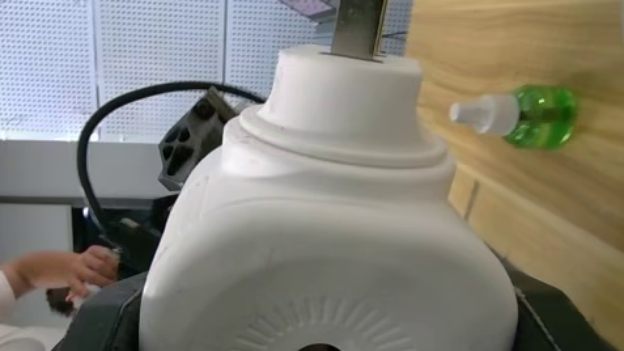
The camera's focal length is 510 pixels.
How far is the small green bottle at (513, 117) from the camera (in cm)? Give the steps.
Physical span ≈ 3.6 cm
Edges: (513, 92), (513, 144)
Span in the image = 144 − 92 = 52 px
Depth = focal length × physical span / span in the image = 510 × 3.6 / 52 = 35.3 cm
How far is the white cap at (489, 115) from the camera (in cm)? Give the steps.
Physical span ≈ 4.4 cm
Edges: (450, 115), (518, 115)
Span in the image = 518 − 450 = 68 px
Depth = focal length × physical span / span in the image = 510 × 4.4 / 68 = 33.0 cm
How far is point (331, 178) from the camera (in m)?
0.069
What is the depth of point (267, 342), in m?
0.076
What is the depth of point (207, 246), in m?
0.068
